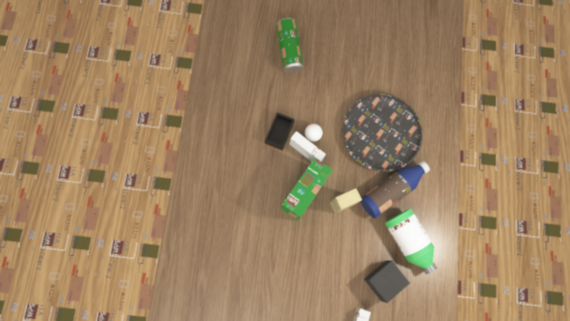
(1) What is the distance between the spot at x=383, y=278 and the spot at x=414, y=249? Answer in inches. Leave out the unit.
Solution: 3.8
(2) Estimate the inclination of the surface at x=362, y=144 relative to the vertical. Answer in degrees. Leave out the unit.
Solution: 90
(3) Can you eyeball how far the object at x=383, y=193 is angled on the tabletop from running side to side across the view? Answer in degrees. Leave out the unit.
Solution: 35
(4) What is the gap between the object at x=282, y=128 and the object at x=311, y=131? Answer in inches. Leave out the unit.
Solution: 1.3
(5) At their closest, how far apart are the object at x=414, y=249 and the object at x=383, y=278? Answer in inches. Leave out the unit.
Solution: 1.3
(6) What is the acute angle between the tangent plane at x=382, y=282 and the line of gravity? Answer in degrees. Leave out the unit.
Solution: 90
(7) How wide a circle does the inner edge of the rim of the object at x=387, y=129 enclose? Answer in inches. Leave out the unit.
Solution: 7.6
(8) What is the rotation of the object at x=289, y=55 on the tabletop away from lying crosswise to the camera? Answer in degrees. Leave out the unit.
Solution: 82
